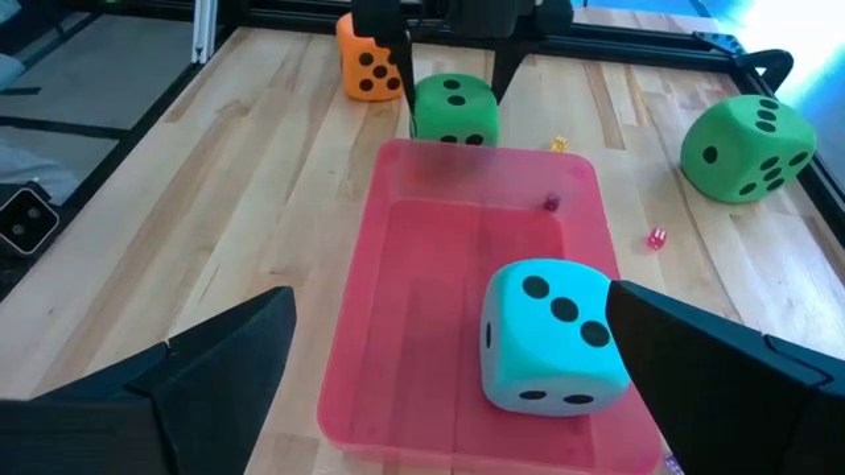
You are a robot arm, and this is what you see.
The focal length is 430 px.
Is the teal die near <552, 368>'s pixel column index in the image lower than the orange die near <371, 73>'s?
no
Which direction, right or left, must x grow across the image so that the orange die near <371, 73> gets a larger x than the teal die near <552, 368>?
left
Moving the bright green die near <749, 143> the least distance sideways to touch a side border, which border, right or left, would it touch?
right
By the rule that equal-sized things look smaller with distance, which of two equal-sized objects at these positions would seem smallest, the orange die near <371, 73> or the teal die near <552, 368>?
the orange die
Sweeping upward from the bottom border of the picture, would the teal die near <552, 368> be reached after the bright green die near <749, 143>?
no
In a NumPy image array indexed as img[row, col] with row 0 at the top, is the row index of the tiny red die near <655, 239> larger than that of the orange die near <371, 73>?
yes
